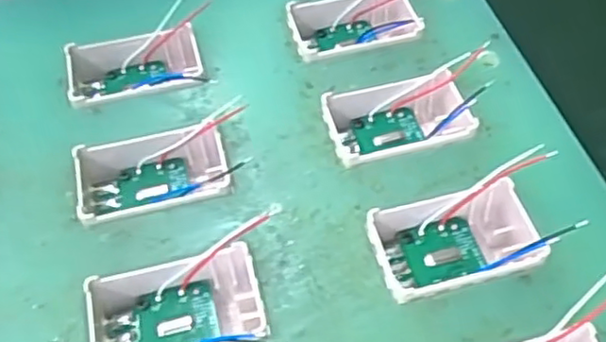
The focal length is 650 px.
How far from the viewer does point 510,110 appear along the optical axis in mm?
146

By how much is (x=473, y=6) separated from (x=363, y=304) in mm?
87

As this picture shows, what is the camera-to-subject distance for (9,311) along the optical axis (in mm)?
120

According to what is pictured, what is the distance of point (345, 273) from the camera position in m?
0.123

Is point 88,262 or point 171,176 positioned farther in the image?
point 171,176

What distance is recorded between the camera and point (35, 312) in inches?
4.70

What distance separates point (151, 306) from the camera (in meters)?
0.128

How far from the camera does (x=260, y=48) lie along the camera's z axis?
0.521ft

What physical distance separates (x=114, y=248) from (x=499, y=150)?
0.082m

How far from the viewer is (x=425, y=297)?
0.121 meters

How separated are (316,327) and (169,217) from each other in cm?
3.8

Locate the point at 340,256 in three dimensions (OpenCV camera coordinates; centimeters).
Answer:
(0.7, 1.7, 12.5)

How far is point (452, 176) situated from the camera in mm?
136

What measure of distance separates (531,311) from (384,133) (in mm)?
53

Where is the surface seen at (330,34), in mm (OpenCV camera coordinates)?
(7, -36, 172)

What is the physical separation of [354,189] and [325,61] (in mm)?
37

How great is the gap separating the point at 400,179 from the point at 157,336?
58 millimetres

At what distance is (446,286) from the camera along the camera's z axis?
122 millimetres

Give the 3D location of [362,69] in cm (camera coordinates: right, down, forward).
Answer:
(1.4, -2.4, 15.4)

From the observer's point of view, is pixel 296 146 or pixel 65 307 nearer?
pixel 65 307

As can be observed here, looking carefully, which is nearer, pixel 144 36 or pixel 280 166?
pixel 280 166
